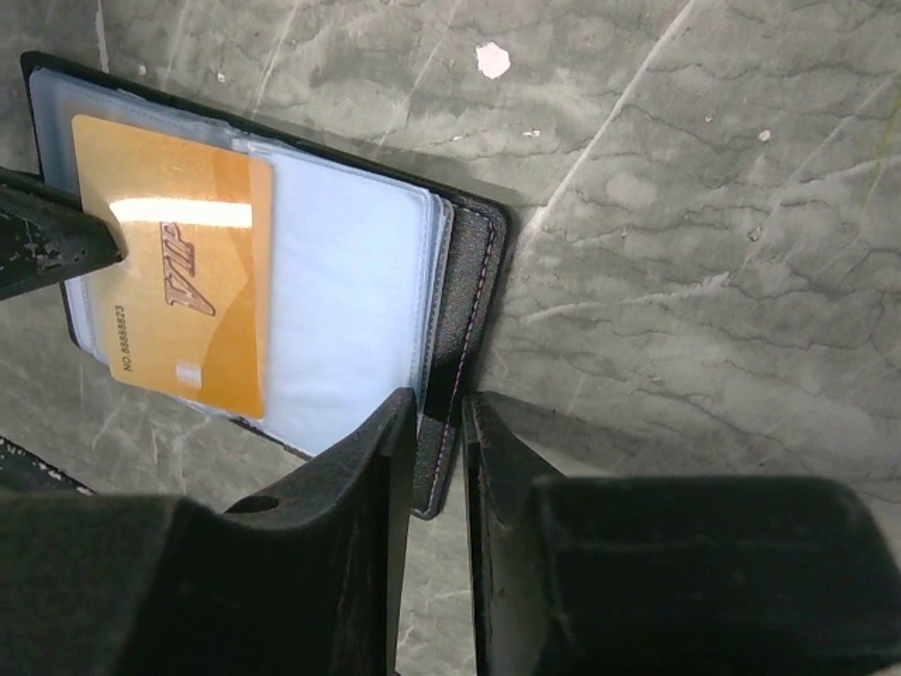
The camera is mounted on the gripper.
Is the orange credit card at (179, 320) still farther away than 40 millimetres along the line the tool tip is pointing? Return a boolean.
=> False
